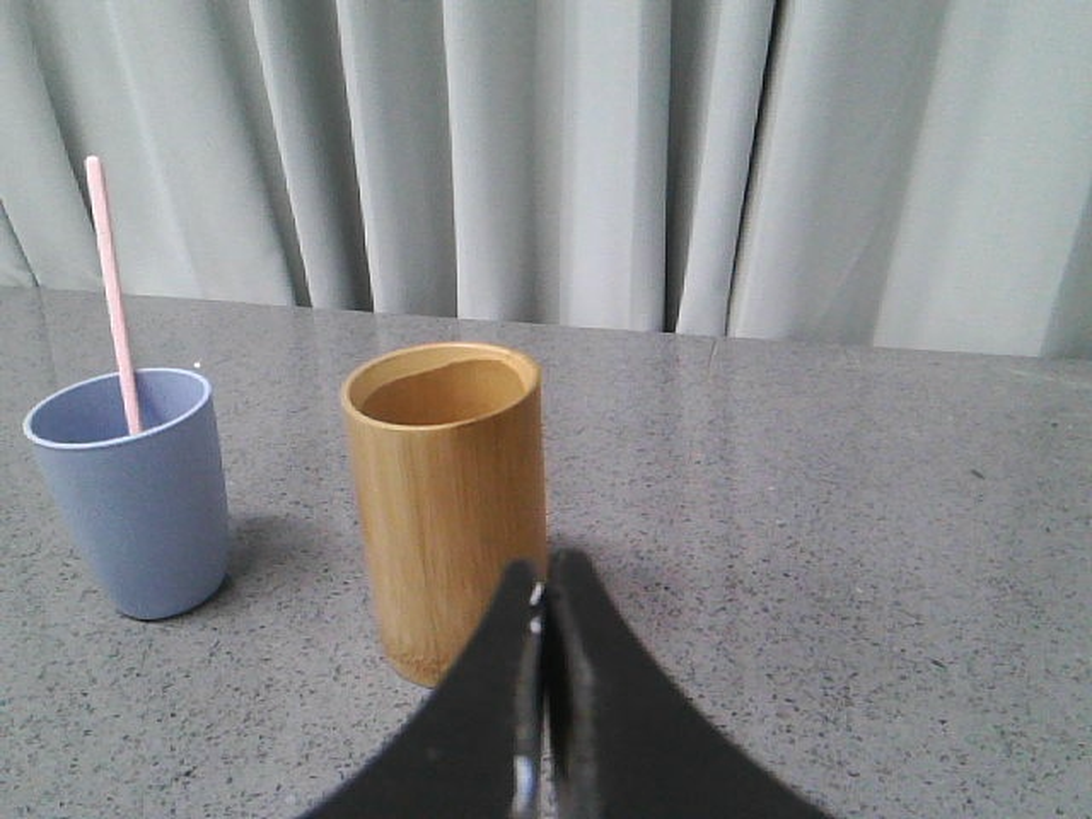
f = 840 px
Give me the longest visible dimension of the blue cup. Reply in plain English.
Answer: Probably 11.9 centimetres.
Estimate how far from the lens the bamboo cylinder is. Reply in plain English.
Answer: Maybe 32.5 centimetres.
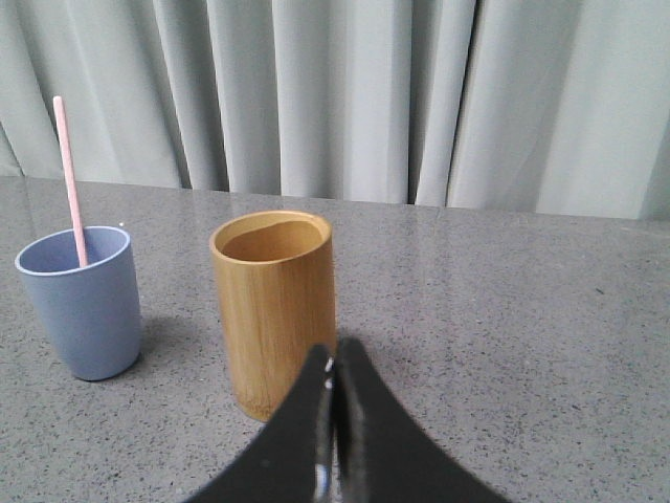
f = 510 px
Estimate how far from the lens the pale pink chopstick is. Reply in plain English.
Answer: Maybe 40.4 centimetres.
